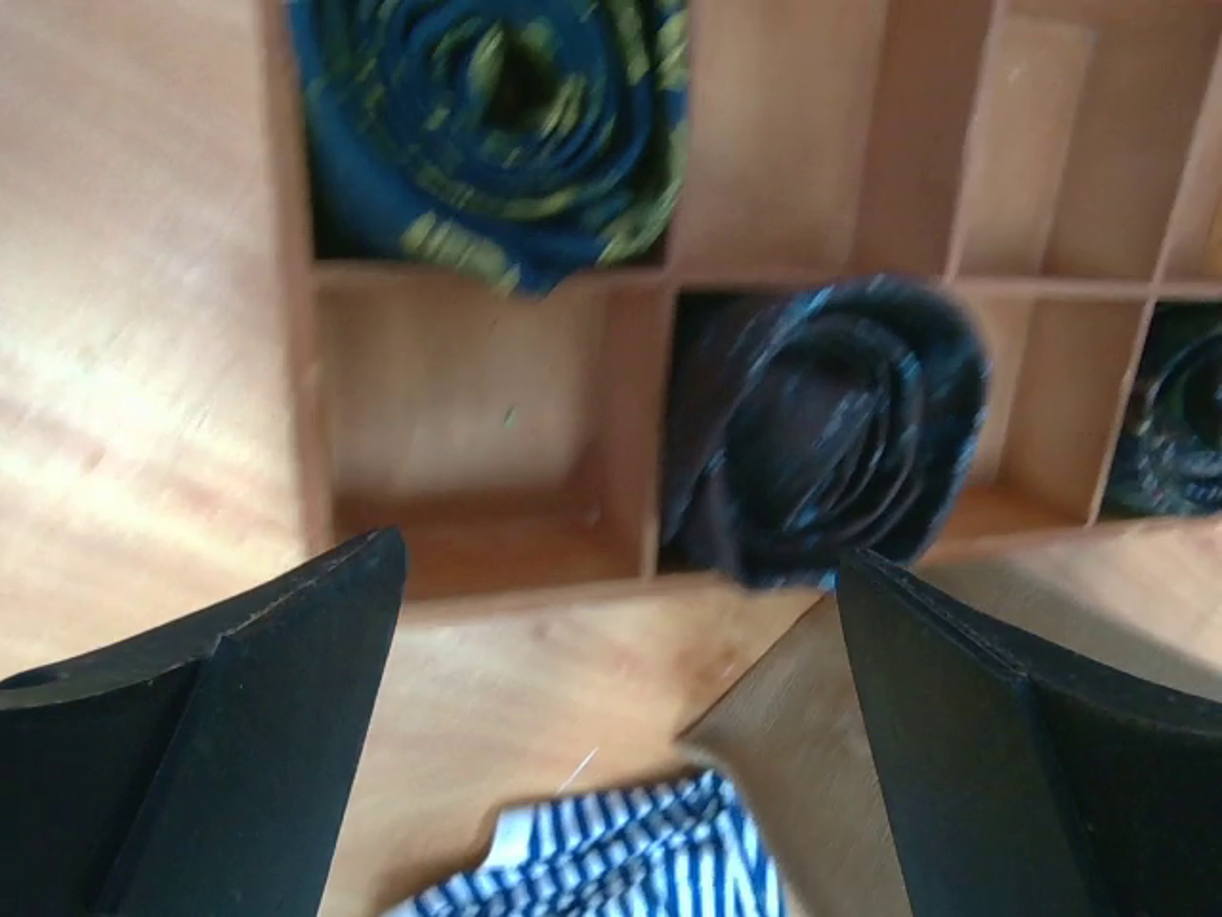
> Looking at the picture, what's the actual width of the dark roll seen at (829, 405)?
85 millimeters
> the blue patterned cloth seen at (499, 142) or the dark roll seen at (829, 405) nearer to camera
The blue patterned cloth
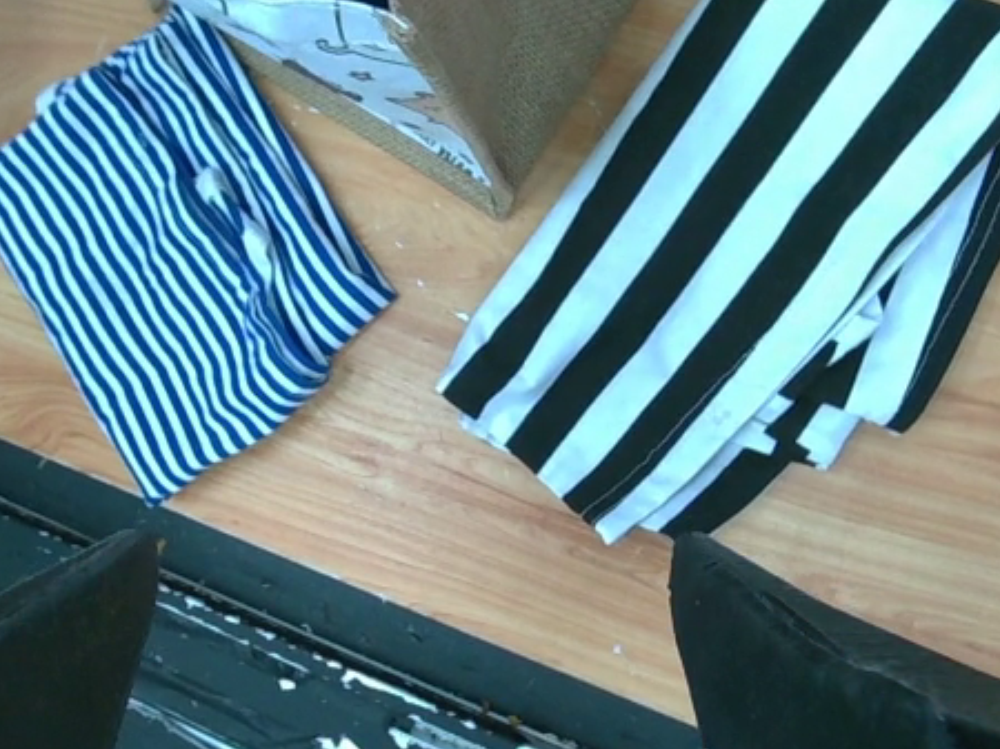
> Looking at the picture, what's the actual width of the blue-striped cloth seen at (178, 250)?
157 millimeters
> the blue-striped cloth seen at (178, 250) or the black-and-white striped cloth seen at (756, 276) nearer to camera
The black-and-white striped cloth
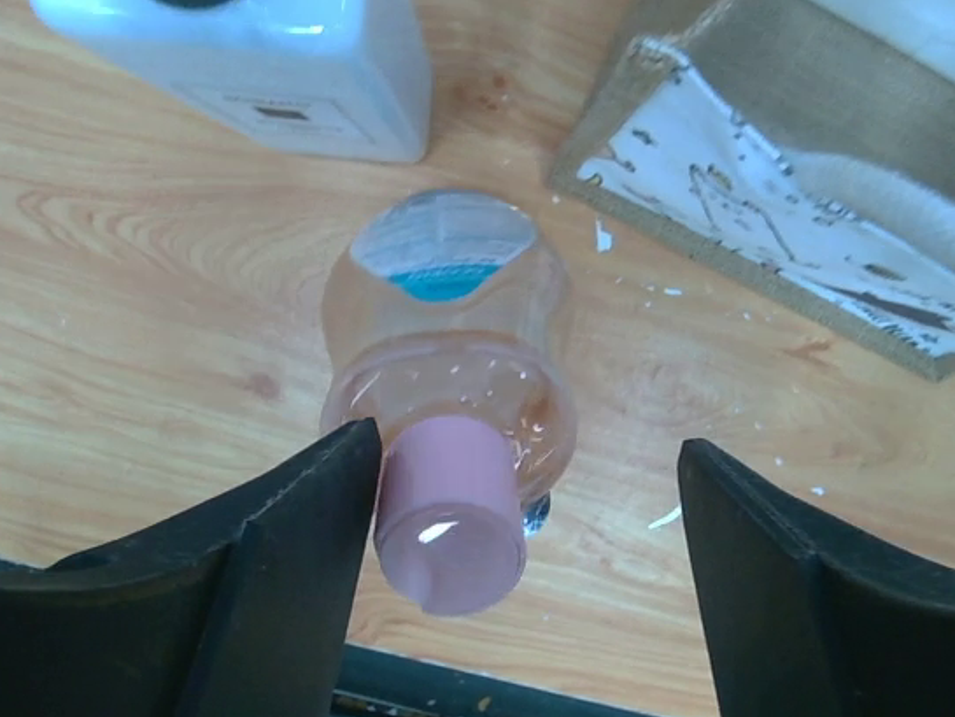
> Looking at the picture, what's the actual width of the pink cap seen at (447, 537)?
28 millimeters
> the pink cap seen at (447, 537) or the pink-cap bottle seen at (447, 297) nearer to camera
The pink cap
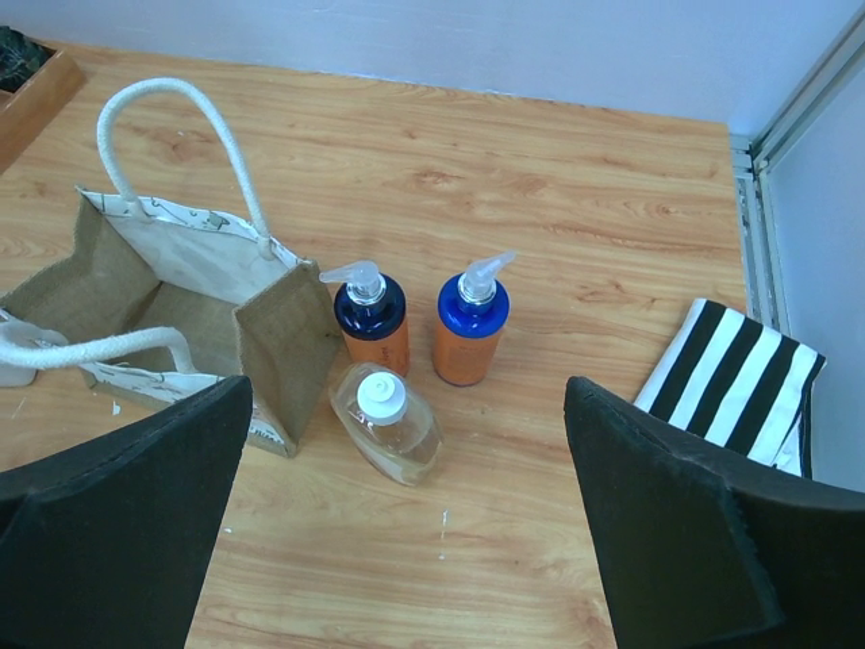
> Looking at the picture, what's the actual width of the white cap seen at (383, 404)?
29 millimeters
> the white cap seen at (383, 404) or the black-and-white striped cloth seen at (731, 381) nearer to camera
The white cap
